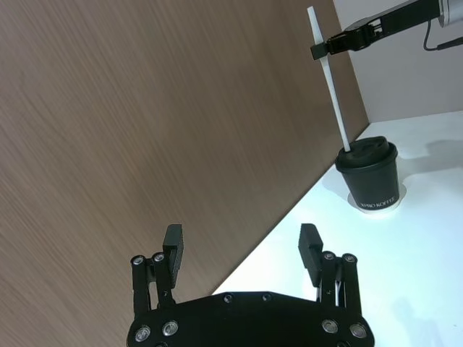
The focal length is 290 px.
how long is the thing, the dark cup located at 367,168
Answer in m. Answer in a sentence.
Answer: The span of the dark cup located at 367,168 along its longest direction is 0.112 m.
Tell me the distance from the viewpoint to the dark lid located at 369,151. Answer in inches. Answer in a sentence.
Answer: Looking through the camera, the dark lid located at 369,151 is about 16.0 in away.
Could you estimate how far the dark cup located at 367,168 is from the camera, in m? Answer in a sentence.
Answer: Relative to the camera, the dark cup located at 367,168 sits at a depth of 0.405 m.
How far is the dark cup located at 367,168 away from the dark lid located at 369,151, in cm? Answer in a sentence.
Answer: The actual distance between the dark cup located at 367,168 and the dark lid located at 369,151 is close to 2.4 cm.
